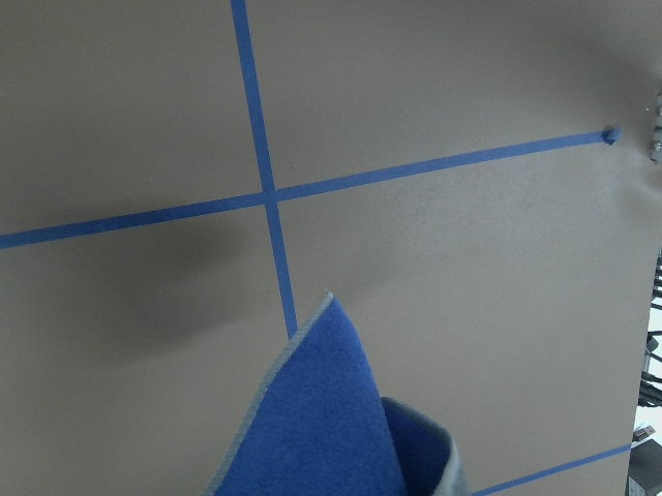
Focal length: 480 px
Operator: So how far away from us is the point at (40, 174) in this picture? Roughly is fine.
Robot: I'd estimate 34 centimeters.
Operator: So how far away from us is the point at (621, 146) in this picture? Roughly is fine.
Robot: I'd estimate 46 centimeters.
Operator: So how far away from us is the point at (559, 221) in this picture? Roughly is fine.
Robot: I'd estimate 47 centimeters.
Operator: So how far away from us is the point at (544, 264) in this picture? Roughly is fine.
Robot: I'd estimate 48 centimeters.
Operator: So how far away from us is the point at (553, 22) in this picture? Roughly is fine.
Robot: I'd estimate 40 centimeters.
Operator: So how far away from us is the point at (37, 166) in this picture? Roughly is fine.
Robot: I'd estimate 34 centimeters.
